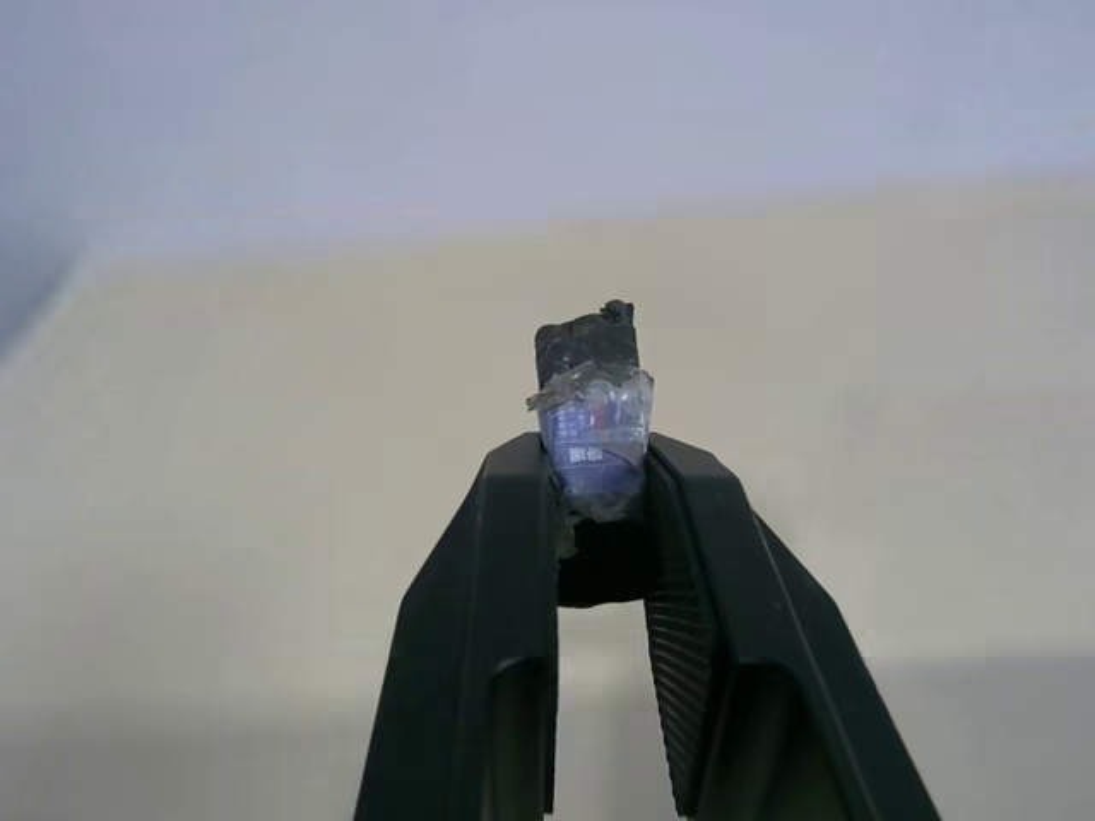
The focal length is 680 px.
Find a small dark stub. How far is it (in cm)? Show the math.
Position in the image: (589, 353)
Opposite edges: (536, 352), (635, 331)
Apparent size = √((635 − 536)² + (352 − 331)²) = 101 px
Physical size ≈ 1.4 cm
Distance = focal length × physical size ÷ apparent size = 680 × 1.4 ÷ 101 = 9.4 cm
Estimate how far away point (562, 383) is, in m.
0.090
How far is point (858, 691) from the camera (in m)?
0.060
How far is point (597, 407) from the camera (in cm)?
8.8
